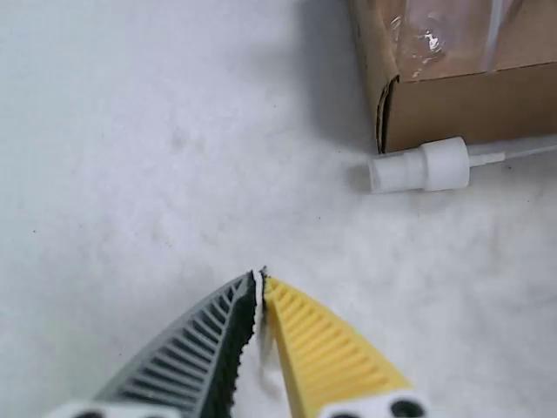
> For pixel column 30, row 83 and pixel column 362, row 174, which is farther from the camera?
pixel column 30, row 83
> Find the distance between pixel column 198, row 401 and the camera. A rough figure will do.
roughly 8 centimetres
> camera to pixel column 244, row 183 distance pls
A rough figure will do.
roughly 19 centimetres
> Estimate how far from the lens pixel column 182, row 96 is. A rough figure will do.
roughly 23 centimetres
> What is the depth value of pixel column 29, row 379? A rough figure will do.
roughly 17 centimetres
> Between pixel column 244, row 183 and pixel column 29, row 379, what's the distance? A rough figure will do.
roughly 13 centimetres
> What's the distance from my viewpoint to pixel column 327, row 367? A rough figure will do.
roughly 9 centimetres
